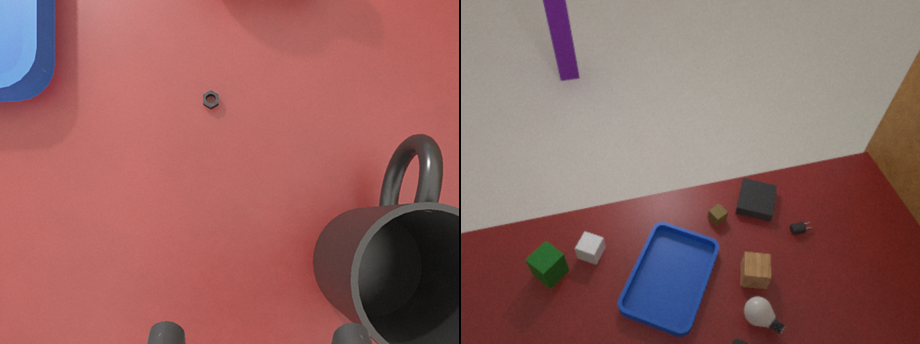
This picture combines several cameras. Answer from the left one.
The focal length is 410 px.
| real distance the mug at pixel (397, 256) to the spot at pixel (452, 90) | 110 mm |
| the mug at pixel (397, 256) camera range | 243 mm |
| depth at the nut at pixel (209, 94) | 255 mm |
| true distance the nut at pixel (209, 94) to the spot at pixel (334, 146) | 84 mm |
| the spot at pixel (334, 146) distance to camera | 255 mm |
| straight-line distance the spot at pixel (371, 153) to the spot at pixel (366, 22) | 85 mm |
| viewer distance to the spot at pixel (326, 229) | 242 mm |
| the spot at pixel (371, 153) range from camera | 254 mm |
